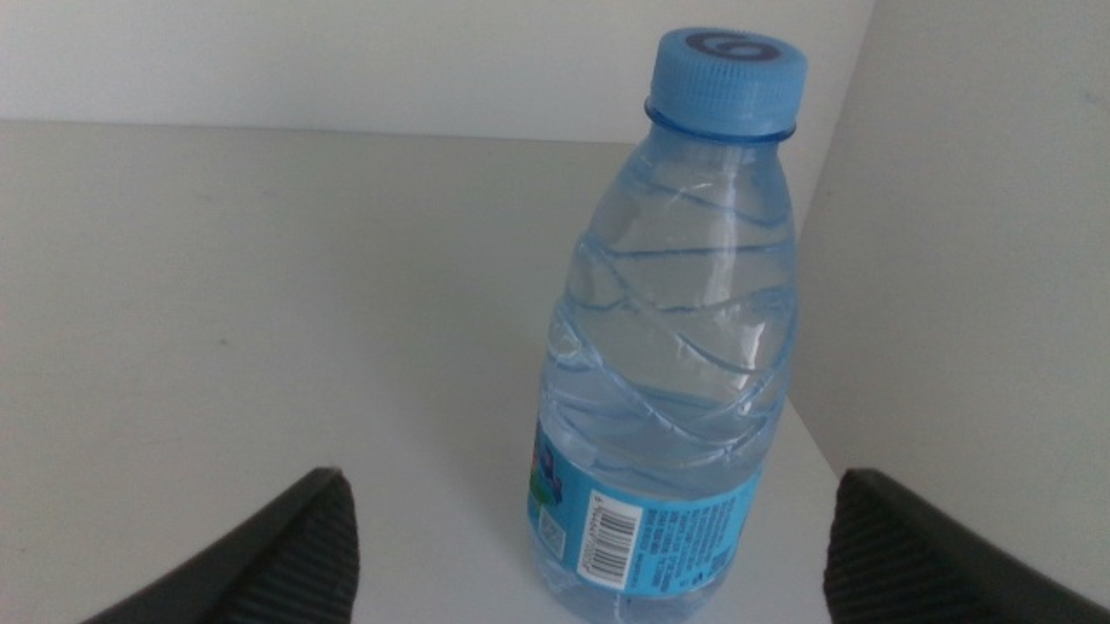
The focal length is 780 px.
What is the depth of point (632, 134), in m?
0.537
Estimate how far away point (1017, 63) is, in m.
0.386
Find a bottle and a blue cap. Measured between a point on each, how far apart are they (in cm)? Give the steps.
Bottle: pixel (665, 382), depth ≈ 18.0 cm
Blue cap: pixel (731, 71), depth ≈ 15.0 cm
Difference across the image ≈ 6.2 cm
Depth difference = 18.0 − 15.0 = 3.0 cm
Total distance = √(difference across the image² + depth difference²) = √(6.2² + 3.0²) = 6.9 cm
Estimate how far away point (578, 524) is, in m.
0.209
